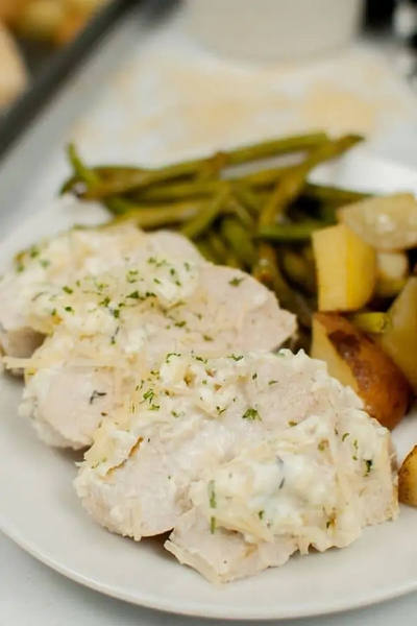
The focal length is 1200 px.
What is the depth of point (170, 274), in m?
0.42
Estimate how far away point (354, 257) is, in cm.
43.0
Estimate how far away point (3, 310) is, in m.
0.42
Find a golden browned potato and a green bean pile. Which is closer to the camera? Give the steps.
Golden browned potato: pixel (361, 367), depth ≈ 39.8 cm
Green bean pile: pixel (235, 208), depth ≈ 47.9 cm
Depths: 39.8 < 47.9
Closer to the camera: golden browned potato
